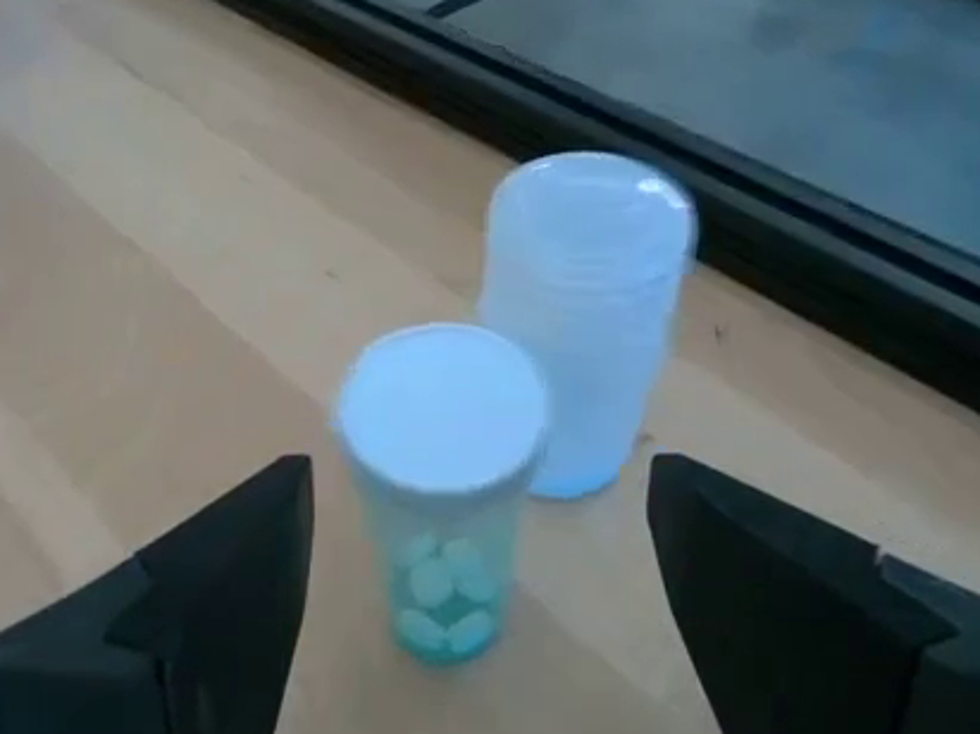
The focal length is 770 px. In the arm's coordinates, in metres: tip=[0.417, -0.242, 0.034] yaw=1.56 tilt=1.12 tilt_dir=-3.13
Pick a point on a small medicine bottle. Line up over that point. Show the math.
Small medicine bottle: pixel (439, 504)
Spot straight below the gripper: (499, 484)
Offset right in the image ≈ -0.009 m
Offset up in the image ≈ -0.011 m
Image right, in the arm's axes = (cos(yaw), sin(yaw)) = (cos(1.56), sin(1.56)) = (0.011, 1.000)
Image up, in the arm's axes = (-sin(yaw), cos(yaw)) = (-1.000, 0.011)
Move = offset right · image right + offset up · image up = -0.009 · (0.011, 1.000) + (-0.011) · (-1.000, 0.011) = (0.011, -0.009) m
Target = tip + move = (0.417, -0.242) + (0.011, -0.009) = (0.428, -0.251) m
Length of the move = √(0.011² + (-0.009)²) = 0.014 m
Lined up before the move (within 0.02 m)? 0.014 < 0.02, so yes
